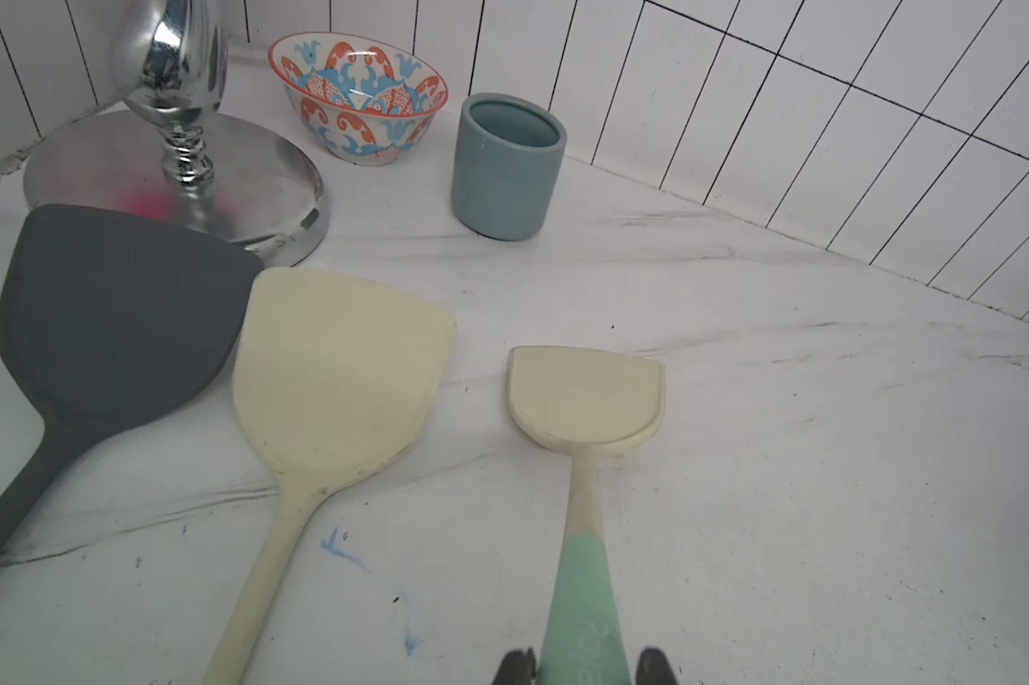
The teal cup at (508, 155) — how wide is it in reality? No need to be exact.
Around 3 inches, I'd say.
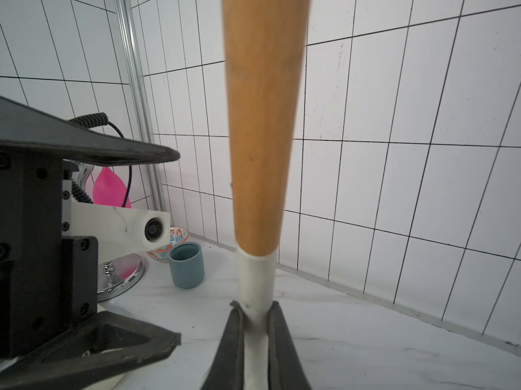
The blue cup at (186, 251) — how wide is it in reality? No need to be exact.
Around 3 inches, I'd say.
